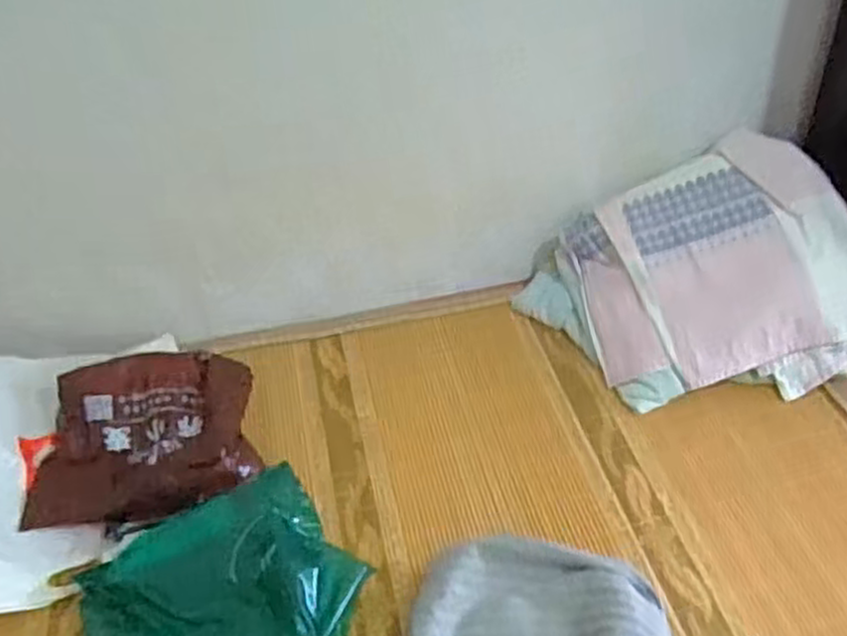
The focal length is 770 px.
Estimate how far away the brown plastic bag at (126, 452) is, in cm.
128.9
